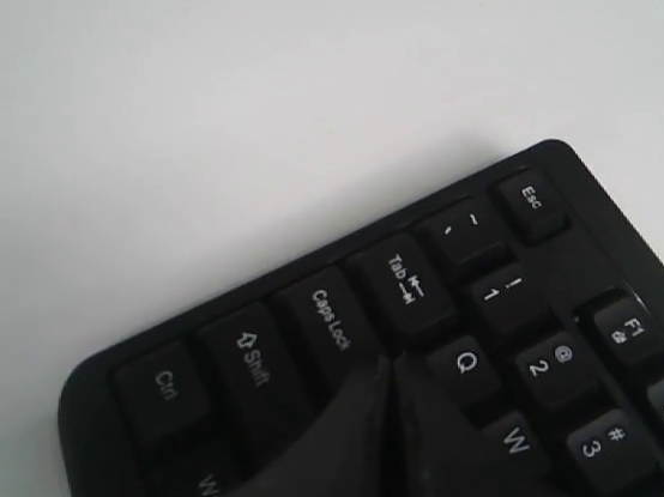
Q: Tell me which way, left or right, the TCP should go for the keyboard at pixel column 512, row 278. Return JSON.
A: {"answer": "right"}
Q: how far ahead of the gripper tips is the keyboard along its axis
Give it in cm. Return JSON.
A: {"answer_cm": 2.6}
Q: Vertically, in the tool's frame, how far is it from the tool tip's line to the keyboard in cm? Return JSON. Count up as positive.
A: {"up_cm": 2.2}
